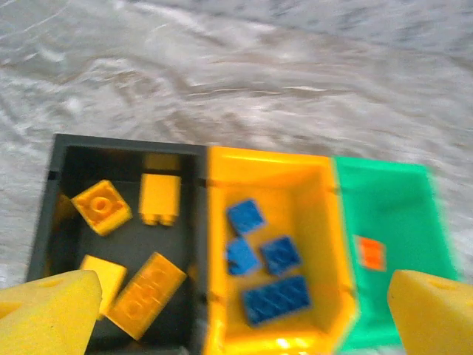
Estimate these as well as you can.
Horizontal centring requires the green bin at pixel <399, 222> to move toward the left.
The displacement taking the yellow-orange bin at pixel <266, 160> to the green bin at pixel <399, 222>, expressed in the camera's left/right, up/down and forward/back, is 16 centimeters to the right, 7 centimeters down and 7 centimeters forward.
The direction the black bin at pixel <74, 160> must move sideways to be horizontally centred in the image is right.
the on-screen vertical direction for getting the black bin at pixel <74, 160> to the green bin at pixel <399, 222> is down
